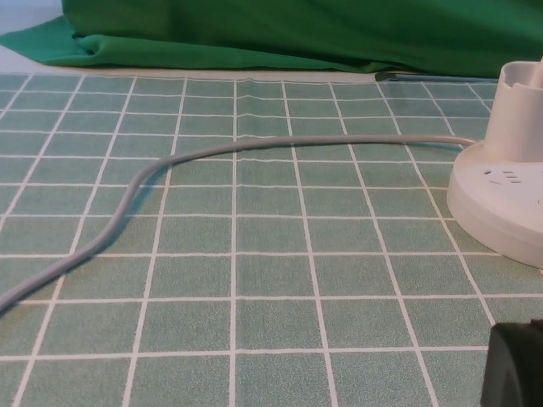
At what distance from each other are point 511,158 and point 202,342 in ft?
0.82

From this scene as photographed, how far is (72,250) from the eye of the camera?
0.36 m

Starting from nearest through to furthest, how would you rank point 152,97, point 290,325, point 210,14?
point 290,325
point 152,97
point 210,14

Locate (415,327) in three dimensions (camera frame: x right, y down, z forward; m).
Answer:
(0.078, 0.067, 0.314)

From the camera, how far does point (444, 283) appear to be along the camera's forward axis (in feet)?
1.13

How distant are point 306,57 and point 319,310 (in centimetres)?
37.1

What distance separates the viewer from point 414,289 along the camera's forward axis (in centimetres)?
33.9

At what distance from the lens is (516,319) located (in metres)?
0.32

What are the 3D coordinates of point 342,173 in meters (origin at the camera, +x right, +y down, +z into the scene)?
(0.055, -0.023, 0.447)

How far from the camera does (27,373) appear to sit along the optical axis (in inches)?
11.24

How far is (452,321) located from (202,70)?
0.39m

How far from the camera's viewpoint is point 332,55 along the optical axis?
2.045 feet

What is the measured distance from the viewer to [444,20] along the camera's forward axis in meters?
0.59

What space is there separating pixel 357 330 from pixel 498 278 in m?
0.10

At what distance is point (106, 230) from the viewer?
37.7 centimetres

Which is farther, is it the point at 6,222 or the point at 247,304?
the point at 6,222

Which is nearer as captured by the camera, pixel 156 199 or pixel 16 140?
pixel 156 199

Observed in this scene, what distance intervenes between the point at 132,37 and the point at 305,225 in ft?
1.15

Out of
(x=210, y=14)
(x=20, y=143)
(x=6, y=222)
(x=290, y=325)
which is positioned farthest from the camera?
(x=210, y=14)

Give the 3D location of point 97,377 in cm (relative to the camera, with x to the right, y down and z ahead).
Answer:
(-8.2, 8.3, 28.3)

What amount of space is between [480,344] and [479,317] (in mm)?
21

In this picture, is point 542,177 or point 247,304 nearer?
point 247,304

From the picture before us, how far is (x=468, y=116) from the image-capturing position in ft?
1.76
